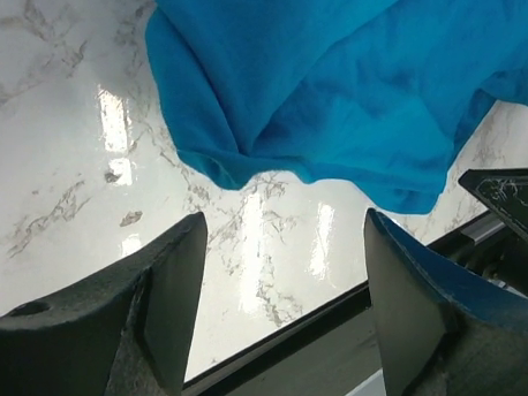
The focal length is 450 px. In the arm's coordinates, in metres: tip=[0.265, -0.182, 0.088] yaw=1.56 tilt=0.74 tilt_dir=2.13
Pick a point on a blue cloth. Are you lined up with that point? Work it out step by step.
Blue cloth: pixel (339, 31)
Where the gripper would land, going straight down: (174, 138)
Error right in the image ~ 0.042 m
Error up in the image ~ 0.052 m
Image right, in the arm's axes = (cos(yaw), sin(yaw)) = (cos(1.56), sin(1.56)) = (0.011, 1.000)
Image up, in the arm's axes = (-sin(yaw), cos(yaw)) = (-1.000, 0.011)
Move = error right * image right + error up * image up = 0.042 * (0.011, 1.000) + 0.052 * (-1.000, 0.011) = (-0.052, 0.043) m
Target = tip + move = (0.265, -0.182) + (-0.052, 0.043) = (0.213, -0.139) m
Length of the move = sqrt((-0.052)**2 + 0.043**2) = 0.067 m
Lined up (within 0.02 m)? 0.067 >= 0.02, so no
